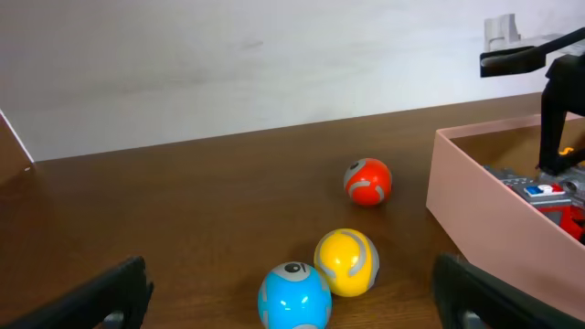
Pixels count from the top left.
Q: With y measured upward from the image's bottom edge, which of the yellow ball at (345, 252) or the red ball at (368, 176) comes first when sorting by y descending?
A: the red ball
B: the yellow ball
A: A: the red ball
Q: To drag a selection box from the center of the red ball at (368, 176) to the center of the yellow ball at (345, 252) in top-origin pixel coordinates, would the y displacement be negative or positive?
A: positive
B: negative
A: A: positive
